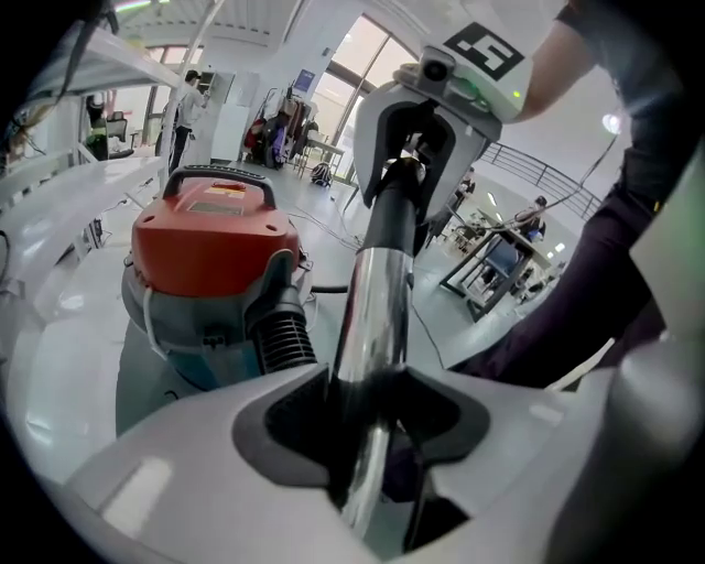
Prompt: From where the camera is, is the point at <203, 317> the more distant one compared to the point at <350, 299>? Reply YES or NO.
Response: YES

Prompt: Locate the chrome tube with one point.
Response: <369, 321>

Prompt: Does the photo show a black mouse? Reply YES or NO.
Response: NO

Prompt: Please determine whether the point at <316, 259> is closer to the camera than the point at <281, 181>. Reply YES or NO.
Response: YES

